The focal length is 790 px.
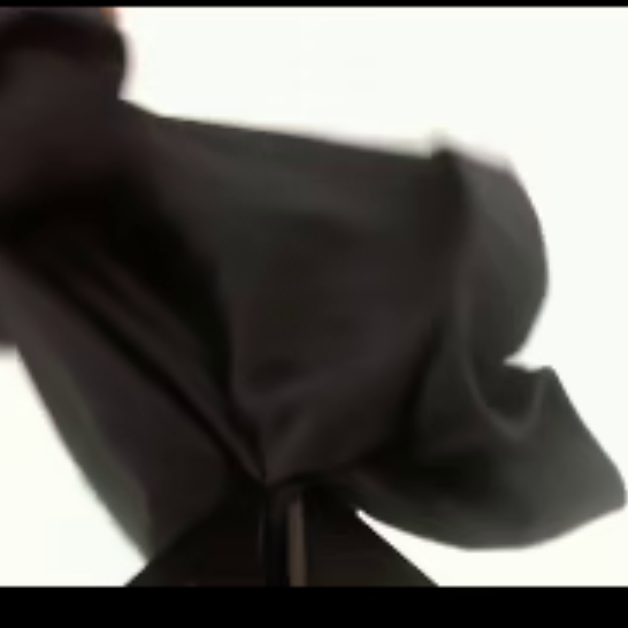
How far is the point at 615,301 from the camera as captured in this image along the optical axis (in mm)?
490

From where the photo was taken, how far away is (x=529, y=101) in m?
0.537

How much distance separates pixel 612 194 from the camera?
0.504m

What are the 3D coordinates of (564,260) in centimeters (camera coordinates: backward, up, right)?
(-50.5, 3.3, 15.6)

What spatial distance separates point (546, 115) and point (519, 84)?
0.100 feet

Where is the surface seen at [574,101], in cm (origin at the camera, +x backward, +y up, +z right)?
(-52.6, 13.7, 16.7)

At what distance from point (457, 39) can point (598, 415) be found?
27.6 cm

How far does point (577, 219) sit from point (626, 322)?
2.82 inches

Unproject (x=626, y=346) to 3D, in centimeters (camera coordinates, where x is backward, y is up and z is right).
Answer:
(-48.3, -2.0, 18.6)

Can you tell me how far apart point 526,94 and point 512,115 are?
0.016m

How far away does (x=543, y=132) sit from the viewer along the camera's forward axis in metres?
0.528

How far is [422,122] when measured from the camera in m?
0.559

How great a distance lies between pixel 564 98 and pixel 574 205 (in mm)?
74

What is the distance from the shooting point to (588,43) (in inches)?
20.96

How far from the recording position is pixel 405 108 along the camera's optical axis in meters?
0.567

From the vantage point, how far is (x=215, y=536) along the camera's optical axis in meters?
0.148

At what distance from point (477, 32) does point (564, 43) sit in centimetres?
5.9

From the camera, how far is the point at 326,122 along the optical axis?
1.918ft
